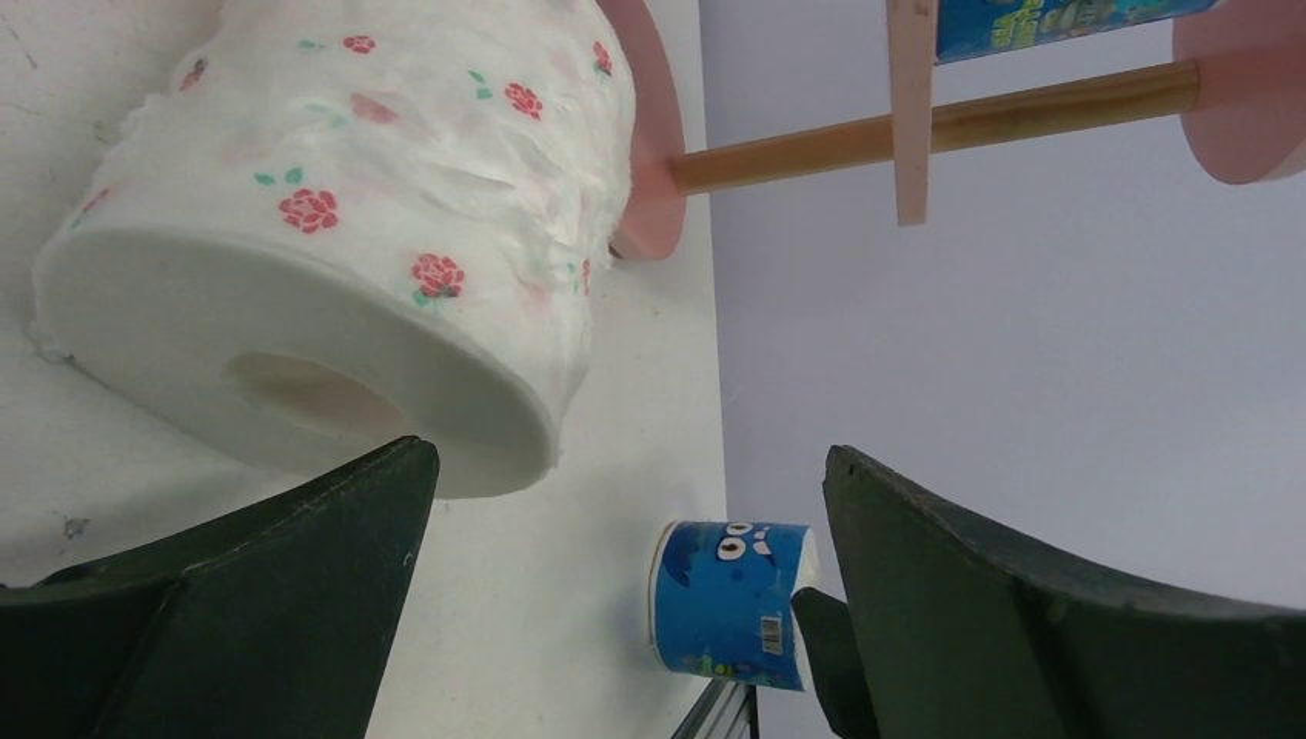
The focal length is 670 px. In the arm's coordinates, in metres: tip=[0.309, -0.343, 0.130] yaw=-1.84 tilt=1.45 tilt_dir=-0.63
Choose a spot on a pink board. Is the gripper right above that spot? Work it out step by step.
Pink board: pixel (1245, 39)
Going straight down, the gripper lands at: (525, 459)
Offset right in the image ≈ 0.215 m
Offset up in the image ≈ 0.238 m
Image right, in the arm's axes = (cos(yaw), sin(yaw)) = (cos(-1.84), sin(-1.84)) = (-0.266, -0.964)
Image up, in the arm's axes = (-sin(yaw), cos(yaw)) = (0.964, -0.266)
Move = offset right × image right + offset up × image up = 0.215 × (-0.266, -0.964) + 0.238 × (0.964, -0.266) = (0.172, -0.271) m
Goal = tip + move = (0.309, -0.343) + (0.172, -0.271) = (0.481, -0.614) m
Distance to move = √(0.172² + (-0.271)²) = 0.321 m
Lined up (within 0.02 m)? 0.321 ≥ 0.02, so no
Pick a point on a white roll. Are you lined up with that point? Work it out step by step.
White roll: pixel (324, 260)
Going straight down, the gripper lands at: (525, 459)
Offset right in the image ≈ -0.065 m
Offset up in the image ≈ 0.021 m
Image right, in the arm's axes = (cos(yaw), sin(yaw)) = (cos(-1.84), sin(-1.84)) = (-0.266, -0.964)
Image up, in the arm's axes = (-sin(yaw), cos(yaw)) = (0.964, -0.266)
Move = offset right × image right + offset up × image up = -0.065 × (-0.266, -0.964) + 0.021 × (0.964, -0.266) = (0.038, 0.057) m
Goal = tip + move = (0.309, -0.343) + (0.038, 0.057) = (0.347, -0.286) m
Distance to move = √(0.038² + 0.057²) = 0.069 m
Lined up (within 0.02 m)? 0.069 ≥ 0.02, so no
